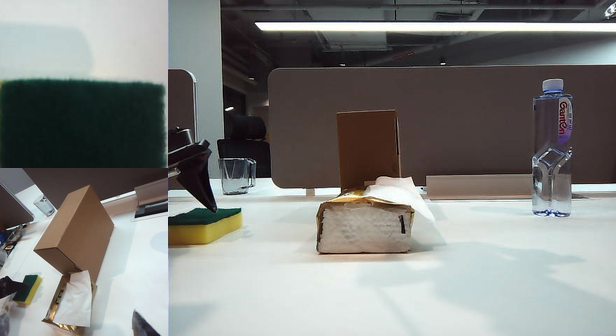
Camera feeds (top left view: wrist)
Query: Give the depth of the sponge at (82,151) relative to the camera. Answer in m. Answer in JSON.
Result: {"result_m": 0.096}
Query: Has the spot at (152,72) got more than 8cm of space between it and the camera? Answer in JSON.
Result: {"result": true}
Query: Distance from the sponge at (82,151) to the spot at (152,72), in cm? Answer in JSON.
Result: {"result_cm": 7.5}
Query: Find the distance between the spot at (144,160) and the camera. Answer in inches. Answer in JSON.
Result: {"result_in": 4.3}
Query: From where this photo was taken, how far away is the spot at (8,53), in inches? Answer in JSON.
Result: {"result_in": 4.7}
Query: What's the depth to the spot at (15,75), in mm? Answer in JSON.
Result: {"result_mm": 121}
